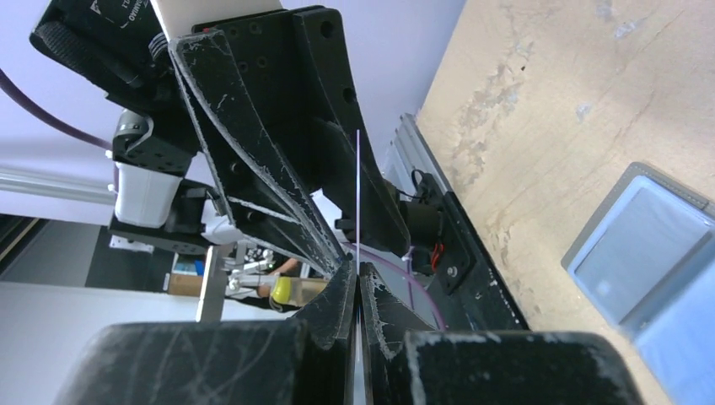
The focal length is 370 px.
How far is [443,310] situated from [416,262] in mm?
97

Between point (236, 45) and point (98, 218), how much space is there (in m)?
0.869

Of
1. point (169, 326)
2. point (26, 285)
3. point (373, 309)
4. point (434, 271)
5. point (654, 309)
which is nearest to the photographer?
point (169, 326)

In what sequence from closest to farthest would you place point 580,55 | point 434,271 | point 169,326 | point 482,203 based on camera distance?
point 169,326 < point 580,55 < point 482,203 < point 434,271

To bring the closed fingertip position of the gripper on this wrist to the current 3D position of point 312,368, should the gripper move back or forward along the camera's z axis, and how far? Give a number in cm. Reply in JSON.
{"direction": "back", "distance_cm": 10.7}

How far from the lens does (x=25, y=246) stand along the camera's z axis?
8.984 ft

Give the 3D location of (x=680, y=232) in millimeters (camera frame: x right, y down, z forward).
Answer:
(198, 16, 227)

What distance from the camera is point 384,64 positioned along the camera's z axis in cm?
66.0

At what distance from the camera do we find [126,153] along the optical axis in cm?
28.1

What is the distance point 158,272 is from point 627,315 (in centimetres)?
124.8

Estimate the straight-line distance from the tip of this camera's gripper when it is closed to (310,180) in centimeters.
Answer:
8.0

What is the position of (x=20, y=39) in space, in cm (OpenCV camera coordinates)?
(-54.0, -26.4, 57.0)

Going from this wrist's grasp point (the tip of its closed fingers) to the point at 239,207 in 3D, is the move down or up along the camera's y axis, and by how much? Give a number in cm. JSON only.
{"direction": "up", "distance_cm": 2.6}

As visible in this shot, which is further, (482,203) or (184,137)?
(482,203)

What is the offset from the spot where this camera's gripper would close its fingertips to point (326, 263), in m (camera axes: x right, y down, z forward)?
(-0.015, -0.001, 0.017)

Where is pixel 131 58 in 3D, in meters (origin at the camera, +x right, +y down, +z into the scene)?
(-0.132, -0.084, 0.205)

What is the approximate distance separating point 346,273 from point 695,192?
0.823 feet

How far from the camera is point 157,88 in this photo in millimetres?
249

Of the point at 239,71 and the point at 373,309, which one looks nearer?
the point at 373,309

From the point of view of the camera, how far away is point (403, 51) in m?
0.649

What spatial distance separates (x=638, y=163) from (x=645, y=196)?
0.111ft

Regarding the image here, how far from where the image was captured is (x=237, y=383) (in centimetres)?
3.0

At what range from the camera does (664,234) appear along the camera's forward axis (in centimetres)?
23.5

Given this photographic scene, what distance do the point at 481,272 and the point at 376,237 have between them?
0.294 metres

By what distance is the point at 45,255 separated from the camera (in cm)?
272.3

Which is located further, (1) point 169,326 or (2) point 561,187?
(2) point 561,187

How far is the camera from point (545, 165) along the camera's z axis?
0.362 meters
